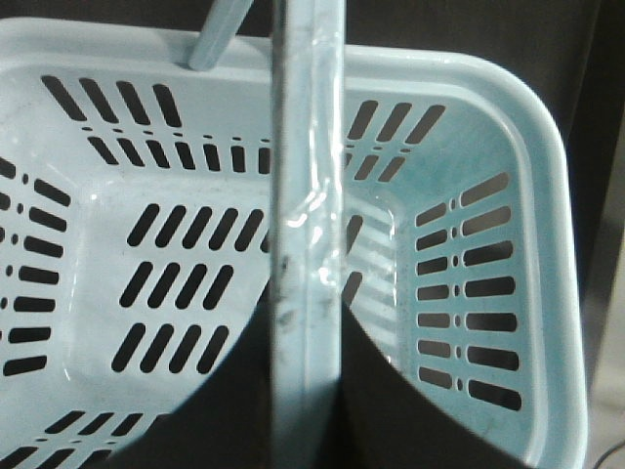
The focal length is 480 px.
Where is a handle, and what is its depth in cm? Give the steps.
Pixel: (308, 244)
Endpoints: (270, 234), (343, 234)
Apparent size = 343 - 270 = 73 px
Real size: about 1.3 cm
Depth = focal length * real size / apparent size = 480 * 1.3 / 73 = 8.5 cm
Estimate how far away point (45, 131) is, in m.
0.254
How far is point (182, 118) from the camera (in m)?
0.250
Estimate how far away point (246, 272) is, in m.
0.334
